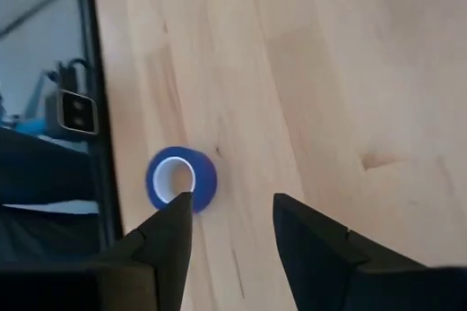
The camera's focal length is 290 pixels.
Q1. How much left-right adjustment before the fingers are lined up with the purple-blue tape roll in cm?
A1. Left by 4.0 cm

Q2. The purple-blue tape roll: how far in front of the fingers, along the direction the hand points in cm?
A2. About 14.6 cm

